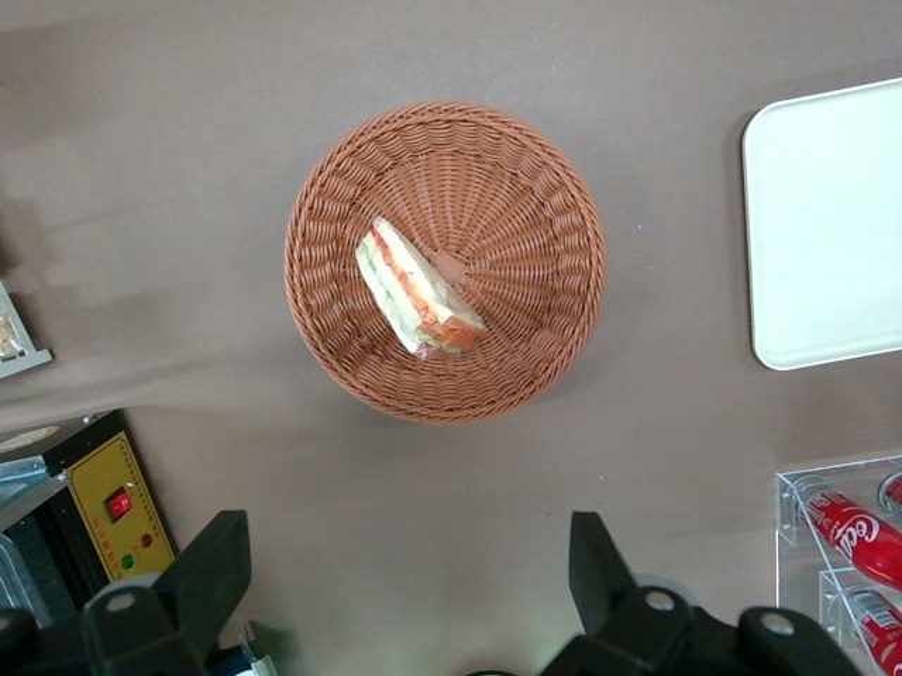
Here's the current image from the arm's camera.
how far ahead of the gripper tips is the sandwich along its axis
A. 25 in B. 116 in C. 54 in D. 12 in
D. 12 in
Fingertips: closer than 8 in to the round reddish-brown wicker basket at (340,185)?
A. No B. Yes
A. No
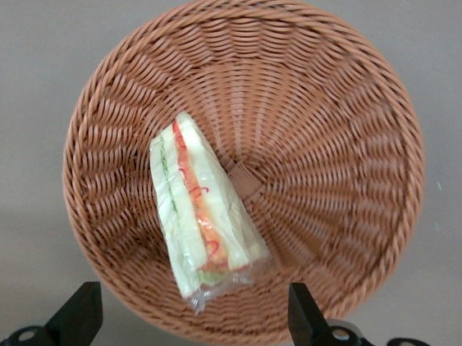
how far ahead of the gripper tips is the basket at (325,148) along its axis
A. 5 in B. 3 in
A. 5 in
Fingertips: closer than 5 in to the sandwich?
A. No B. Yes
B. Yes
